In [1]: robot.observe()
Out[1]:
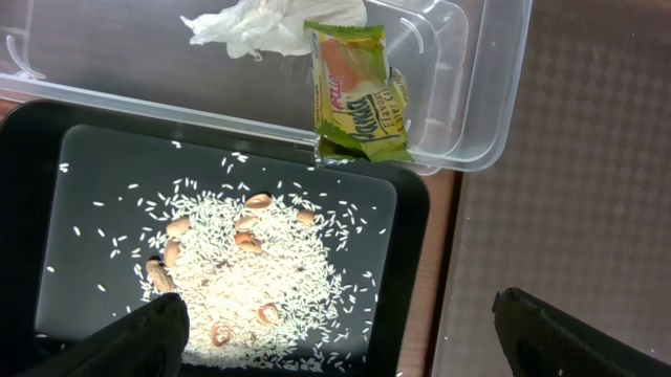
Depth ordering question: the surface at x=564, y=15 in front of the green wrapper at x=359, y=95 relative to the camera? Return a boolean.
False

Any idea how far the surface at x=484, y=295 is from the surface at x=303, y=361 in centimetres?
17

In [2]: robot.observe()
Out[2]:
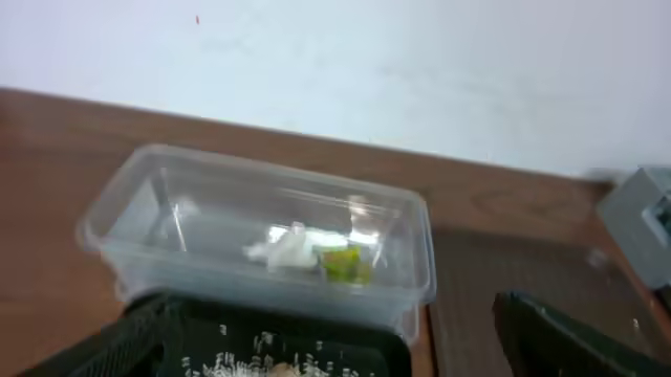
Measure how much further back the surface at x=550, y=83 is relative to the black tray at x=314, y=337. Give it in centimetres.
17

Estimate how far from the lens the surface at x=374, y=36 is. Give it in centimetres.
48

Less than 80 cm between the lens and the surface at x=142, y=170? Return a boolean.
True

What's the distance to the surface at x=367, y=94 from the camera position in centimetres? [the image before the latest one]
18

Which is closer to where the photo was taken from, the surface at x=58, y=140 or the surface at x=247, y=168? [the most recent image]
surface at x=247, y=168

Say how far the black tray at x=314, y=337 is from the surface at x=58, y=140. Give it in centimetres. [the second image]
47

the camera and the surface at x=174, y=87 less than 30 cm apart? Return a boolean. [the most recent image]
False

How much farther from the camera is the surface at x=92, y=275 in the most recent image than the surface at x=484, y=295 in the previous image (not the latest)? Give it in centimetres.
6

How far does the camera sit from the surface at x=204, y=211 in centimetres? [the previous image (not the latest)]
25

